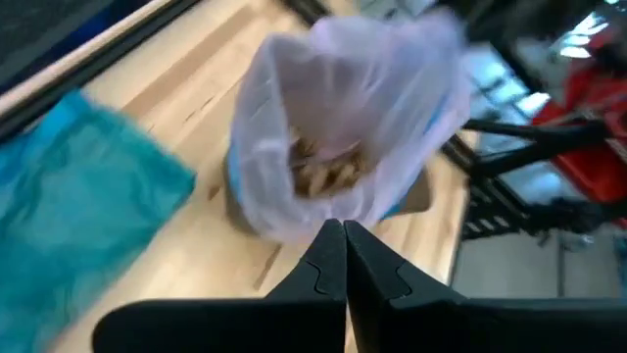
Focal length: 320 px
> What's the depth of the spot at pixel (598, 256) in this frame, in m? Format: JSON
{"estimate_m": 2.857}
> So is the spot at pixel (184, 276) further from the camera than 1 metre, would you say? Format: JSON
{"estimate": false}
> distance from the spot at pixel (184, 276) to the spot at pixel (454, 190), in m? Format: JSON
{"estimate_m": 0.649}
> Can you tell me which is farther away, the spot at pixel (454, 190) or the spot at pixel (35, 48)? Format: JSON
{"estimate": "spot at pixel (454, 190)"}
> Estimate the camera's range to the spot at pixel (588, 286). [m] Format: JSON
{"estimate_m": 2.583}
